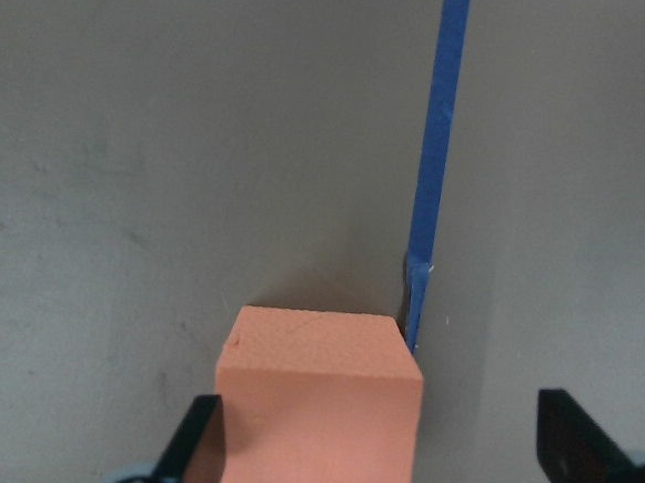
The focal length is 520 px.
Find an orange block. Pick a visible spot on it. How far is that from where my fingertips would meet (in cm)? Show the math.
Where the fingertips would meet: at (376, 404), depth ≈ 16.0 cm
Orange block: at (321, 393), depth ≈ 14.0 cm
Ahead = object depth - fingertip depth = 14.0 - 16.0 = -2.0 cm
Right of the fingertips ≈ -1.7 cm
Down from the fingertips ≈ -1.0 cm
Total distance = √(ahead² + right² + down²) = √((-2.0)² + (-1.7)² + (-1.0)²) = 2.8 cm
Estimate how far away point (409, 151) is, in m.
0.195
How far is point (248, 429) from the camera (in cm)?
14.0
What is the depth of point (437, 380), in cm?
20.6
